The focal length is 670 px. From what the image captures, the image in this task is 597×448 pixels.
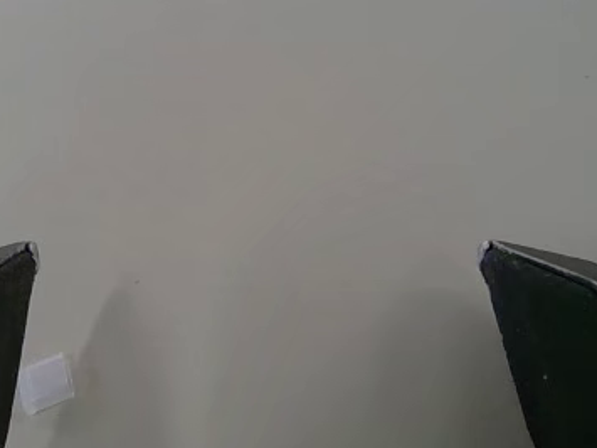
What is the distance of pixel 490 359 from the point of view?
0.103 m

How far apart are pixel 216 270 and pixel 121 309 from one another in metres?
0.020

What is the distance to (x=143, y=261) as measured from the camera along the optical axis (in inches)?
5.28

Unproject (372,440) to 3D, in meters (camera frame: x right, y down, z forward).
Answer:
(0.011, 0.032, 0.099)

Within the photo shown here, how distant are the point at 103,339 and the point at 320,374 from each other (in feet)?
0.140

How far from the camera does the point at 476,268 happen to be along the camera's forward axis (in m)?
0.114

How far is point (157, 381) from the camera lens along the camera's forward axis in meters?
0.114

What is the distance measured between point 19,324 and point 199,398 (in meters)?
0.034

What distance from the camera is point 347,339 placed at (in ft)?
0.368

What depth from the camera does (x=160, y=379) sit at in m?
0.115

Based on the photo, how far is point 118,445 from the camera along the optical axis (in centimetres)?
10.7

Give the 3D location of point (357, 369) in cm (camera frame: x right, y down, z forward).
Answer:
(0.9, 2.3, 10.8)

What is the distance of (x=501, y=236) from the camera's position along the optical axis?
0.117 metres

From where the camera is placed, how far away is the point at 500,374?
102 millimetres

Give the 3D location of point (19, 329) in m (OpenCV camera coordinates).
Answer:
(-0.040, 0.015, 0.090)

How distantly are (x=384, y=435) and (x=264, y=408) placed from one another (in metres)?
0.020
